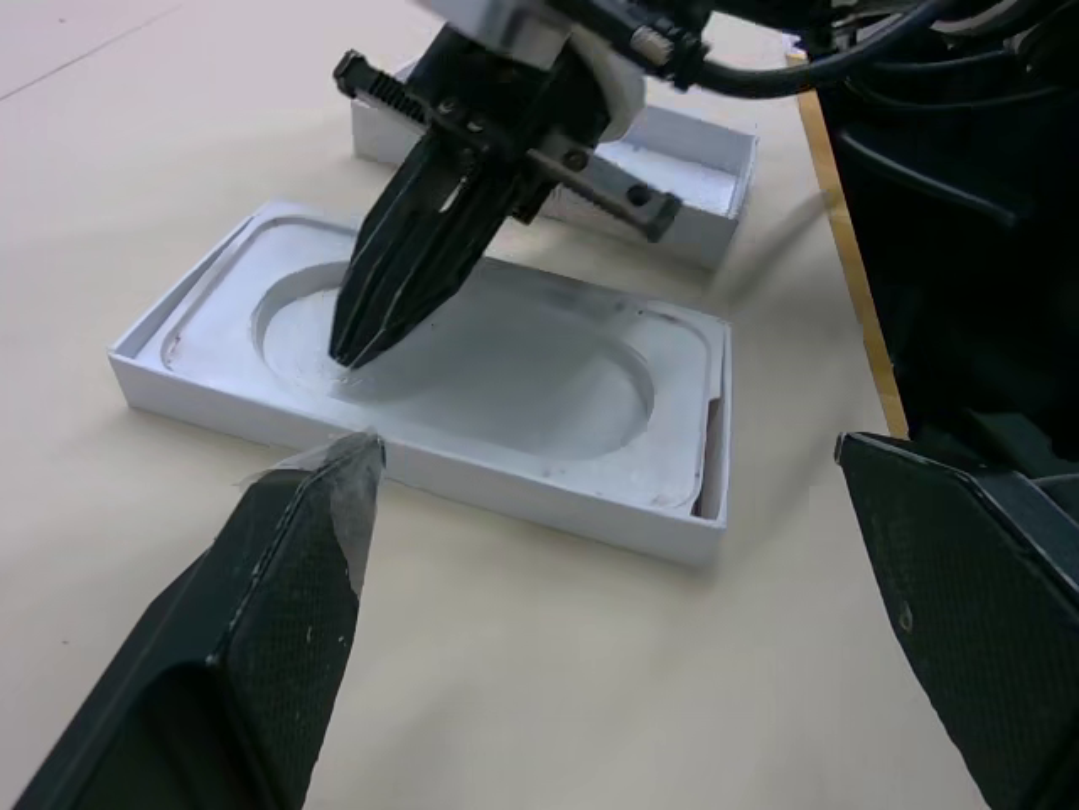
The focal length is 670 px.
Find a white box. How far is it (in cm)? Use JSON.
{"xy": [424, 481], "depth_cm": 17.3}
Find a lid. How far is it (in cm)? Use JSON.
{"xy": [683, 169], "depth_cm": 34.2}
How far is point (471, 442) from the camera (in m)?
0.17
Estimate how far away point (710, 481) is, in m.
0.18
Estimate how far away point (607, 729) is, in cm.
14.3
